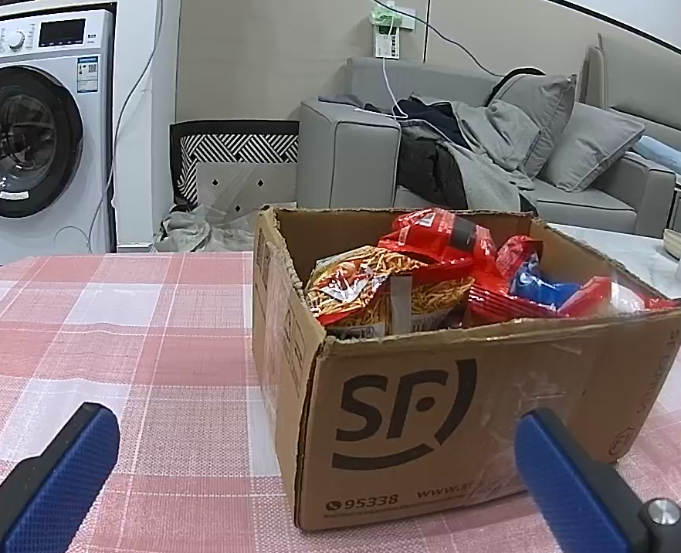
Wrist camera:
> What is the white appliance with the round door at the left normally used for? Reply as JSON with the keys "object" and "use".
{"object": "washing machine", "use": "washing clothes"}
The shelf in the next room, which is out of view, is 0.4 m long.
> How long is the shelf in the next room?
0.4 m
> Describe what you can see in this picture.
An open cardboard box full of packaged snacks sits on a table with a checked cloth, with a grey sofa and a washing machine in the background.
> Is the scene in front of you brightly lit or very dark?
Brightly lit
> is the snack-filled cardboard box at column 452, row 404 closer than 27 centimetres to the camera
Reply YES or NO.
YES
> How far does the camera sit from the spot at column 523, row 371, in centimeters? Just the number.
19
